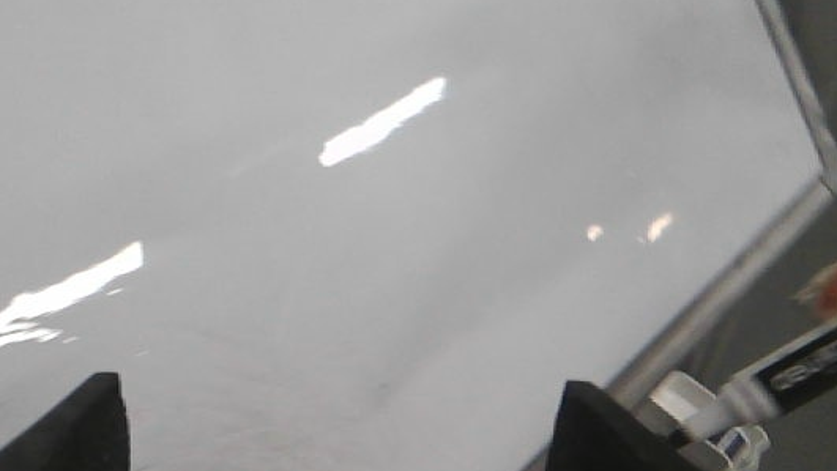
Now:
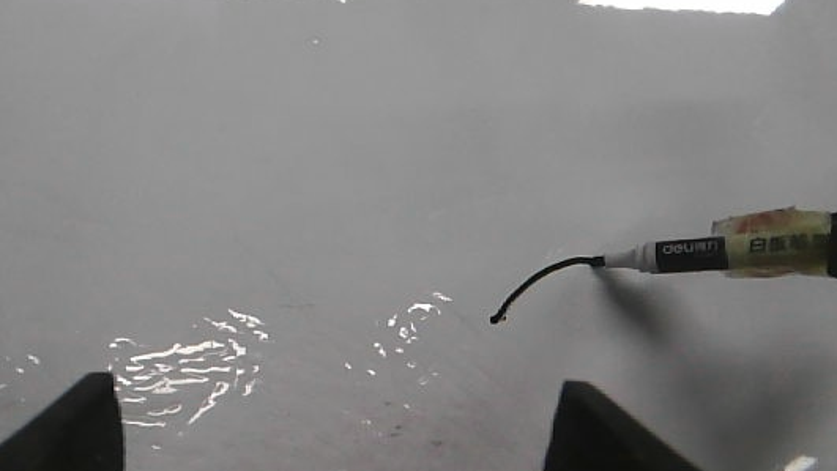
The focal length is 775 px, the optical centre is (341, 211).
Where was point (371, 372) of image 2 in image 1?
hidden
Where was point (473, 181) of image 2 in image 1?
[159, 153]
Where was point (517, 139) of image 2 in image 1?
[201, 79]
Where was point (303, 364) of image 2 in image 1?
hidden
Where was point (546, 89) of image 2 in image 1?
[220, 3]
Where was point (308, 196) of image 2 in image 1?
out of view
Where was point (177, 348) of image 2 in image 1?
out of view
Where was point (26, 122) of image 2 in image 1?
out of view
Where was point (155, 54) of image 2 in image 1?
out of view
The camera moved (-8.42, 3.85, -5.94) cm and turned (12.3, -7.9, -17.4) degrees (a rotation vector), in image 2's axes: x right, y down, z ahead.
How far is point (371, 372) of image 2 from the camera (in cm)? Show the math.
Match in image 1: hidden, so can't triangulate
Depth ≈ 30.6 cm
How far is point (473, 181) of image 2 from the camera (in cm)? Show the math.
Match in image 1: (159, 153)
Lens distortion: small
Without the rotation = (159, 153) rotated by (-12.3, 7.9, 17.4) degrees = (268, 282)
Shift in x = 268 − 473 = -205 px
Pixels from centre = 268 − 341 = -73 px
Depth = (focal length × move right − pixels from centre × move ahead) / shift = (775 × (-8.42) − (-73) × (-5.94)) / (-205) = (-6525.5 − 433.62) / (-205) = -6959.12 / (-205) = 33.9 cm
